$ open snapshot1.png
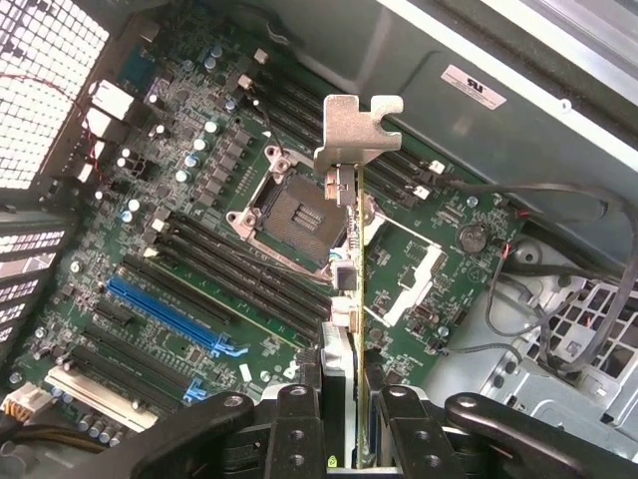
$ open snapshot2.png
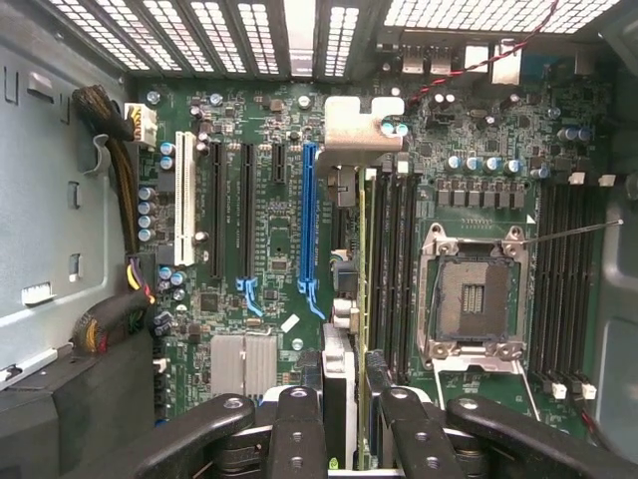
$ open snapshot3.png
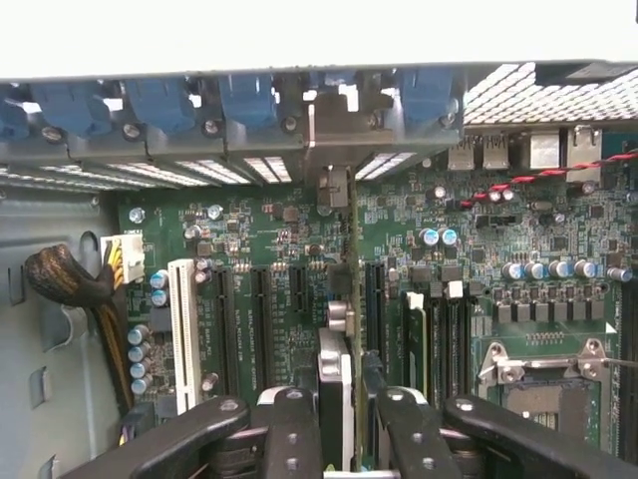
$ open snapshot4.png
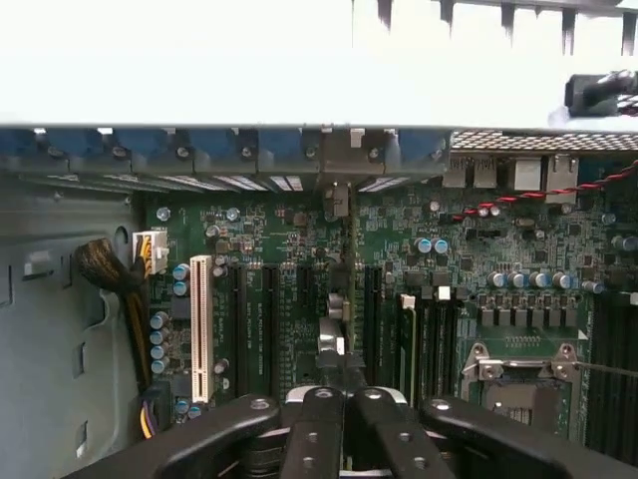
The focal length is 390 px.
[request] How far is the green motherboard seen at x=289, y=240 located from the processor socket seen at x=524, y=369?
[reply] 16.7 centimeters
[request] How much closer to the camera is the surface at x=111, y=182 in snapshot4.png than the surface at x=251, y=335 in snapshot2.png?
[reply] 11.2 centimeters
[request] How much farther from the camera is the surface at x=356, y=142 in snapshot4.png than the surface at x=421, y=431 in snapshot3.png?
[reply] 4.1 centimeters
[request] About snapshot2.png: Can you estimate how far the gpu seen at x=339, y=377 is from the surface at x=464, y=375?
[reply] 18.3 centimeters
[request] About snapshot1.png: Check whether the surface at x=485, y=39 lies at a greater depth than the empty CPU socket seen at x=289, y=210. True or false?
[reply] false
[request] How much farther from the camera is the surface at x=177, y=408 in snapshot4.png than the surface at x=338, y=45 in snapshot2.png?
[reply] 3.2 centimeters
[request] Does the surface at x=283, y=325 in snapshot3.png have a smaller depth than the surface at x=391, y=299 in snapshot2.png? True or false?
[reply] true
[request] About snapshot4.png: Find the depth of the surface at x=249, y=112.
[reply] 8.6 centimeters
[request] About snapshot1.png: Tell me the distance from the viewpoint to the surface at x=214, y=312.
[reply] 28.8 centimeters
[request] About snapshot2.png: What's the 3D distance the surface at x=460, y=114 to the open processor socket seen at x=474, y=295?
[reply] 12.5 centimeters
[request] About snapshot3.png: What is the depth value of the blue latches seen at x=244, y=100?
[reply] 8.8 centimeters
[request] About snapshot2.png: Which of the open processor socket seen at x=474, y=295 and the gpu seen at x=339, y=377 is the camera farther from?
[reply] the open processor socket
